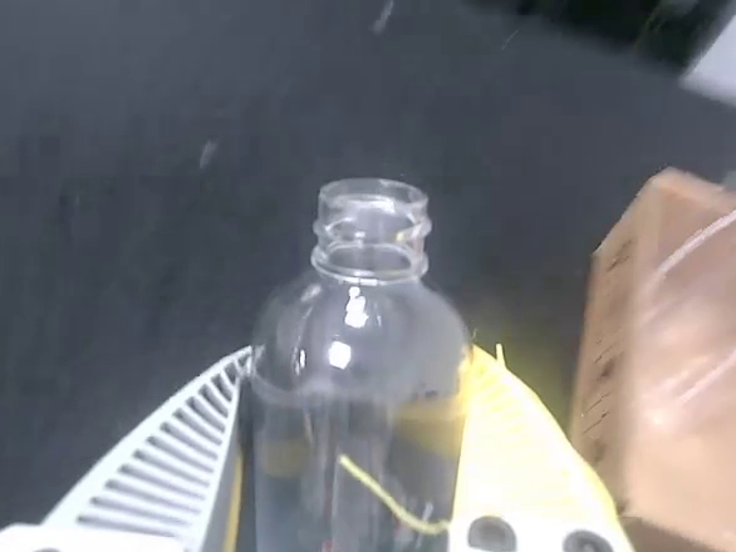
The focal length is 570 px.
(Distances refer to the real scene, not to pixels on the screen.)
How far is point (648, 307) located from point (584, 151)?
134 mm

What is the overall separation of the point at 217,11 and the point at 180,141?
0.124 m

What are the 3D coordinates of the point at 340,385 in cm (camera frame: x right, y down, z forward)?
(-0.5, 1.9, 9.7)

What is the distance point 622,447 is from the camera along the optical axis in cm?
18.9

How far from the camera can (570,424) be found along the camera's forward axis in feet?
0.777

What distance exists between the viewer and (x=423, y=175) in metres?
0.305

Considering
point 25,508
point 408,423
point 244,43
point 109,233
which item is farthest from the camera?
point 244,43

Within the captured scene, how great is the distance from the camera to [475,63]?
37.0 centimetres

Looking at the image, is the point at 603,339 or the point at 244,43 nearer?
the point at 603,339

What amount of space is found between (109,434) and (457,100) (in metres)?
0.261

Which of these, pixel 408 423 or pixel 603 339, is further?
pixel 603 339

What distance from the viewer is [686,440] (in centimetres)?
23.9

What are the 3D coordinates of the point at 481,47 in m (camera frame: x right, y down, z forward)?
(0.076, -0.153, 0.383)

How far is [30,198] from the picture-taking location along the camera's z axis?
0.847 feet

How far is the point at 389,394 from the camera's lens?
0.097 meters

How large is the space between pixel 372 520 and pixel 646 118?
0.346 meters

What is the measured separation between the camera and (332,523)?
0.101m

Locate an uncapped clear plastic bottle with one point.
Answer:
[363,305]
